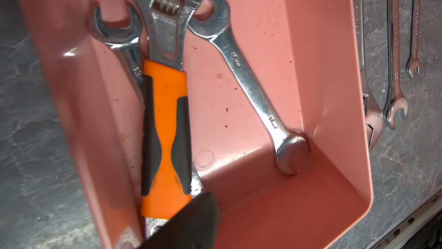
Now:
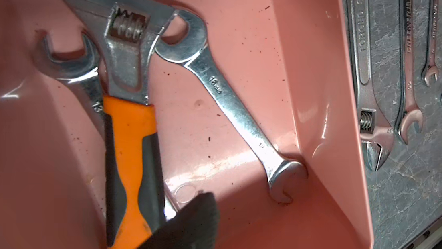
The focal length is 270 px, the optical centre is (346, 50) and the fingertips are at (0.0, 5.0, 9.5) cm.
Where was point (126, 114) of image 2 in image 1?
[164, 77]
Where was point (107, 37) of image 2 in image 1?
[151, 9]
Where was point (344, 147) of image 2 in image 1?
[349, 123]
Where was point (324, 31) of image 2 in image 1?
[331, 22]
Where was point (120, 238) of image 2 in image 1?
[154, 188]
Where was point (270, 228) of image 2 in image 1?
[277, 196]
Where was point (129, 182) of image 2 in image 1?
[164, 137]
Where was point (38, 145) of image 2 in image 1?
[90, 98]
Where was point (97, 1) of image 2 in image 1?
out of view
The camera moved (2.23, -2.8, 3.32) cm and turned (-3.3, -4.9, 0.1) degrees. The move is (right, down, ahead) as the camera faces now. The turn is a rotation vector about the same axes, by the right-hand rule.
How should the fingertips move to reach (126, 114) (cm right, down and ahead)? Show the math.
Same point in image 1: (164, 77)
Lens distortion: small
With the camera's turn undone = (164, 77) rotated by (3.3, 4.9, -0.1) degrees = (196, 61)
Disparity in x = 196 − 126 = 70 px
Pixels from centre = 196 − 346 = -150 px
Depth = (focal length × move right − pixels from centre × move ahead) / disparity = (270 × 2.23 − (-150) × 3.32) / 70 = (602.1 − (-498)) / 70 = 1100.1 / 70 = 15.7 cm
Right of the camera ≈ -12.8 cm
Down from the camera ≈ 3.5 cm
From the fingertips = (right, down, depth) − fingertips = (-12.8, 3.5, 15.7) − (0.0, 5.0, 9.5) = (-12.8, -1.5, 6.2) cm
Would closing now pinch that exact spot? no
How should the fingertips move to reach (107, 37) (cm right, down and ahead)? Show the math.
Same point in image 1: (151, 9)
Lens distortion: small
With the camera's turn undone = (151, 9) rotated by (3.3, 4.9, -0.1) degrees = (182, -4)
Disparity in x = 182 − 107 = 75 px
Pixels from centre = 182 − 346 = -164 px
Depth = (focal length × move right − pixels from centre × move ahead) / disparity = (270 × 2.23 − (-164) × 3.32) / 75 = (602.1 − (-544.48)) / 75 = 1146.58 / 75 = 15.3 cm
Right of the camera = (x − centre x) × depth / focal length = (107 − 346) × 15.3 / 270 = -13.5 cm
Down from the camera = (y − centre y) × depth / focal length = (37 − 50) × 15.3 / 270 = -0.7 cm
From the fingertips = (right, down, depth) − fingertips = (-13.5, -0.7, 15.3) − (0.0, 5.0, 9.5) = (-13.5, -5.7, 5.8) cm
Would closing now pinch that exact spot? no
